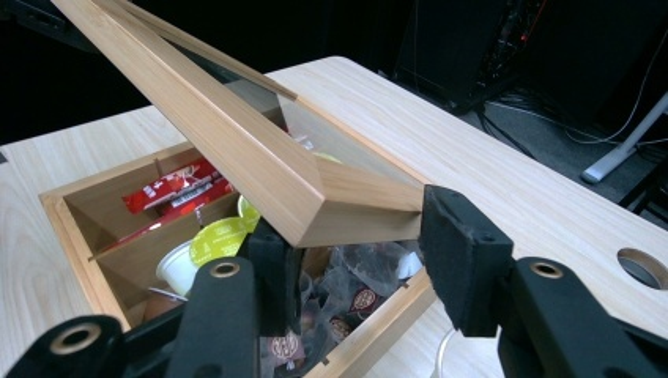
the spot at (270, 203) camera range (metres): 0.077
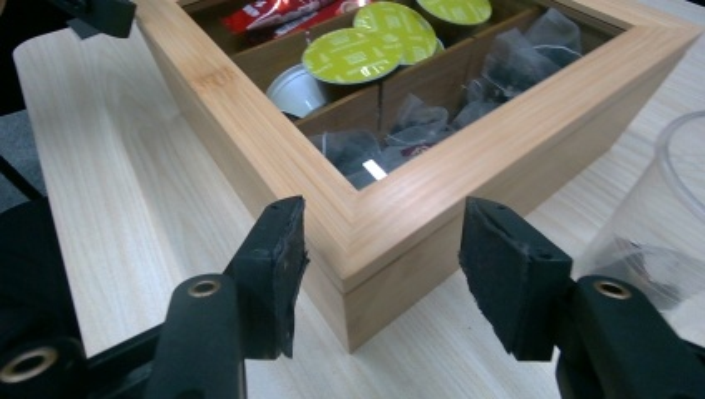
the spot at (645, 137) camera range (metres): 0.261
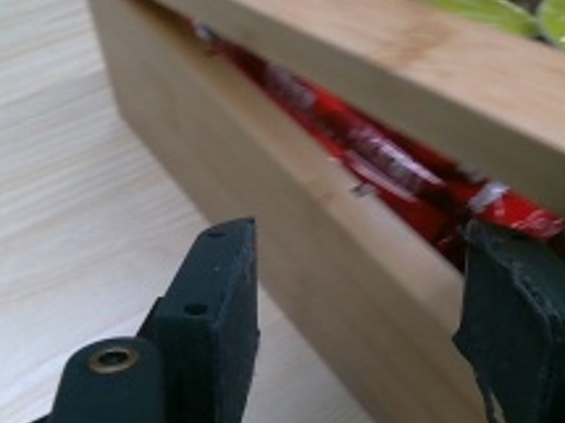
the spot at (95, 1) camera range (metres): 0.221
